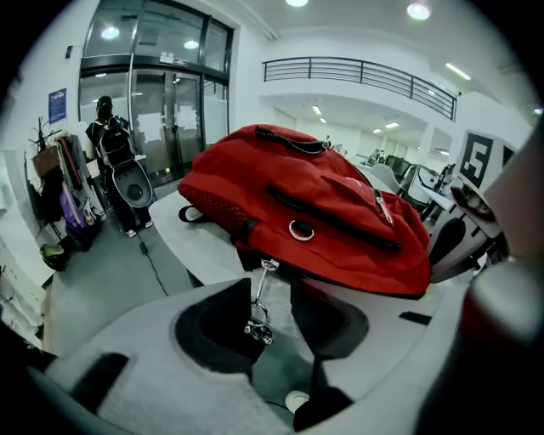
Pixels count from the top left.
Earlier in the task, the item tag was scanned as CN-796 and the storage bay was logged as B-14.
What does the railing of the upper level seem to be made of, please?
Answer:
Dark painted metal
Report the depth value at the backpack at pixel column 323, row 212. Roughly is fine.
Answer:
0.14m
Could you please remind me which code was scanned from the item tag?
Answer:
CN-796
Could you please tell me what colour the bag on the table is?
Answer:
The bag on the table is red.
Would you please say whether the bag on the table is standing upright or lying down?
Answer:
The bag is lying down on the table.
